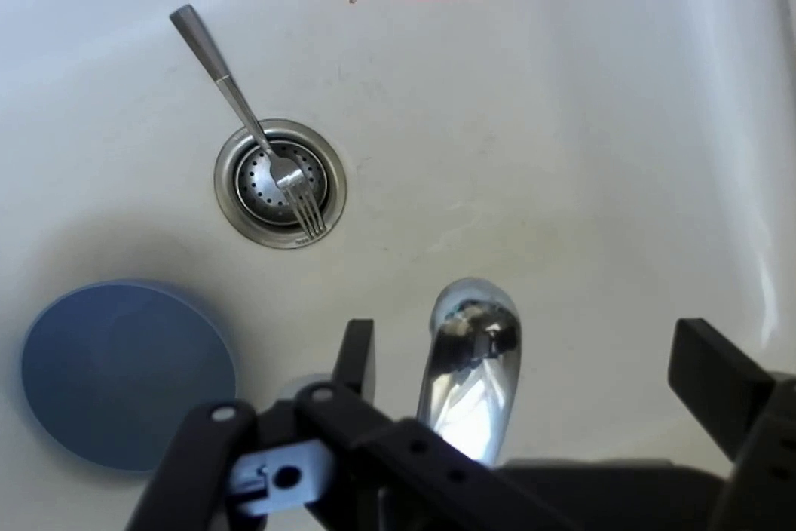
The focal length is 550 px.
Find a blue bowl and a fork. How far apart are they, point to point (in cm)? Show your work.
Blue bowl: pixel (127, 376), depth ≈ 50.0 cm
Fork: pixel (235, 98), depth ≈ 45.9 cm
Gap across the image ≈ 26.3 cm
Depth gap = 50.0 - 45.9 = 4.1 cm
Straight-line distance = sqrt(gap across the image^2 + depth gap^2) = sqrt(26.3^2 + 4.1^2) = 26.6 cm
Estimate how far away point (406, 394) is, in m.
0.536
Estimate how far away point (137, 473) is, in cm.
48.9
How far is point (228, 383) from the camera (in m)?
0.469
